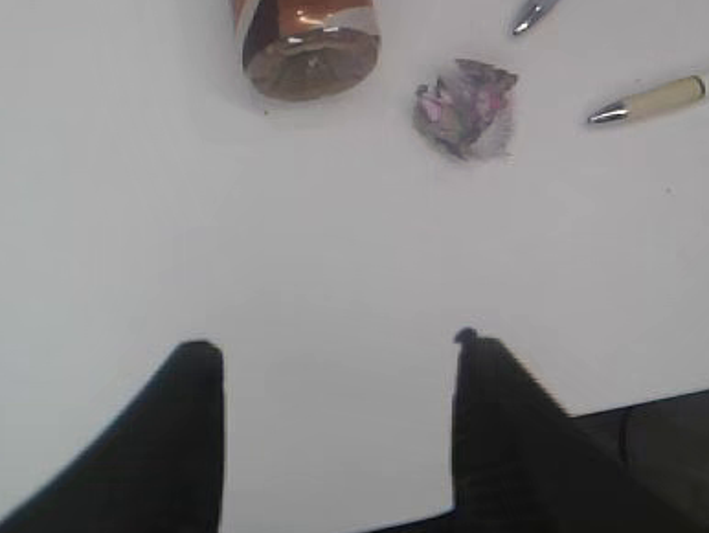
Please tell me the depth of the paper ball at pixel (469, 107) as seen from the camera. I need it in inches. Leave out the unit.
15
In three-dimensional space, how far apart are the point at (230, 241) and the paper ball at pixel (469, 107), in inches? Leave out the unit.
4
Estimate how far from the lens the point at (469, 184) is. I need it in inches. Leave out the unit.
15
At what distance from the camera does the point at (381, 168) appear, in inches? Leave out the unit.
15
